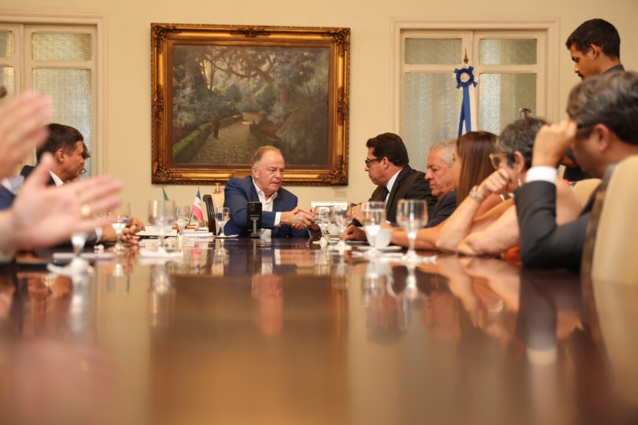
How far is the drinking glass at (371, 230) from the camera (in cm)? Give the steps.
Edges: (373, 201), (373, 256)
True size ≈ 20.3 cm
Apparent size = 256 - 201 = 55 px
Focal length ≈ 710 px
Distance from the camera = focal length × true size / apparent size = 710 × 20.3 / 55 = 262.1 cm
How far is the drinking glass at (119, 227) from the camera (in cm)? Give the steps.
Edges: (115, 209), (121, 249)
True size ≈ 17.3 cm
Apparent size = √((121 - 115)² + (249 - 209)²) = 40 px
Distance from the camera = focal length × true size / apparent size = 710 × 17.3 / 40 = 307.1 cm
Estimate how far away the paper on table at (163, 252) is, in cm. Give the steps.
Edges: (139, 252), (182, 254)
True size ≈ 15.3 cm
Apparent size = √((182 - 139)² + (254 - 252)²) = 43 px
Distance from the camera = focal length × true size / apparent size = 710 × 15.3 / 43 = 252.6 cm
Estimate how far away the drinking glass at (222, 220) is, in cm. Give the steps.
Edges: (223, 207), (223, 236)
True size ≈ 19.3 cm
Apparent size = 236 - 207 = 29 px
Distance from the camera = focal length × true size / apparent size = 710 × 19.3 / 29 = 472.5 cm
